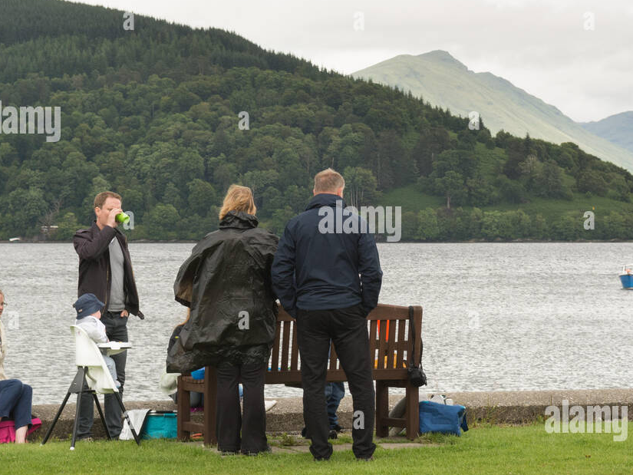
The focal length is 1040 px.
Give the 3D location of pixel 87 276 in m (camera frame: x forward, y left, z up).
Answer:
(9.88, 2.16, -0.37)

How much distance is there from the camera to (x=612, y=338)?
46.1 meters

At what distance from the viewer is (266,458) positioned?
8.44 m

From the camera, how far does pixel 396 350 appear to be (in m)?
9.44

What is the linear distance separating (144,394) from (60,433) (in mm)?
17321

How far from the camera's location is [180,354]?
8679mm

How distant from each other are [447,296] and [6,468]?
6883 centimetres

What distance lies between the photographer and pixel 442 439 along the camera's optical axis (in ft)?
30.9

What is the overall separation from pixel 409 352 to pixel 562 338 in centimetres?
3806

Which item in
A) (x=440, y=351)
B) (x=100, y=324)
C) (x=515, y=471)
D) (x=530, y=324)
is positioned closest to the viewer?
(x=515, y=471)

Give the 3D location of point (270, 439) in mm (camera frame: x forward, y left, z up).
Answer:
(9672, 430, -1888)

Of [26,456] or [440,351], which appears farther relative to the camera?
[440,351]

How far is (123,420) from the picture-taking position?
32.2 ft

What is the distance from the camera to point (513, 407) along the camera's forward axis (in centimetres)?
1077

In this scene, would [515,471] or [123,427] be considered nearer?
[515,471]

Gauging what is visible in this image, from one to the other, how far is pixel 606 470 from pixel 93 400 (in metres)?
4.79

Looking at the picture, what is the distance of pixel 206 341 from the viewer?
8421mm

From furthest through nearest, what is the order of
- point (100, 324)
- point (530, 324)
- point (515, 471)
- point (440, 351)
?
point (530, 324) > point (440, 351) > point (100, 324) > point (515, 471)

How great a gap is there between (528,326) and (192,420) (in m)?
43.8

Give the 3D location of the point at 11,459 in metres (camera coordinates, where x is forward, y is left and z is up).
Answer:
(8.37, 2.44, -1.78)

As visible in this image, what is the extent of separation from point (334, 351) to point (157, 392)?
729 inches

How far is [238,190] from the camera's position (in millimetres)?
8747

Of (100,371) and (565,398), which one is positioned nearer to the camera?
(100,371)
